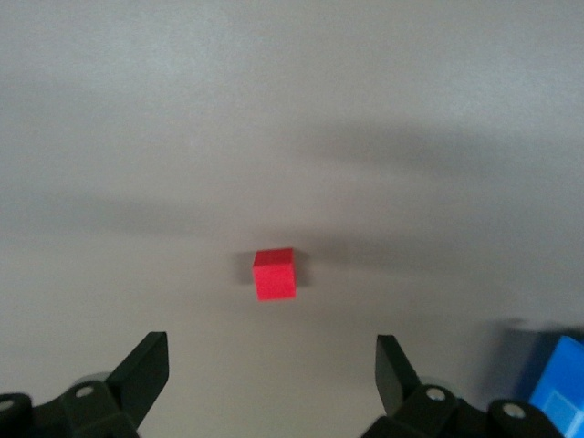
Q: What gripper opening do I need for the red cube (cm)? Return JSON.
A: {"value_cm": 3.3}
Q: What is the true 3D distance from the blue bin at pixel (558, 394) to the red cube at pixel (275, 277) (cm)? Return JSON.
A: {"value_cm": 27.1}
